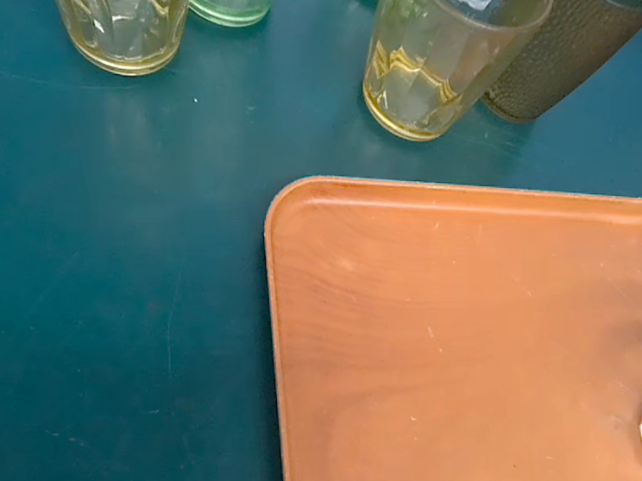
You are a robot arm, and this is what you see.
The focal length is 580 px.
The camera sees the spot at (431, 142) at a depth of 36 centimeters.
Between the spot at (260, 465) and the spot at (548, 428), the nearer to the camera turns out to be the spot at (260, 465).
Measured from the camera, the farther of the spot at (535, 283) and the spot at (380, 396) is the spot at (535, 283).
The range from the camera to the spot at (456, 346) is 30 centimeters.
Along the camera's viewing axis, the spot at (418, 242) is 32 centimeters out.
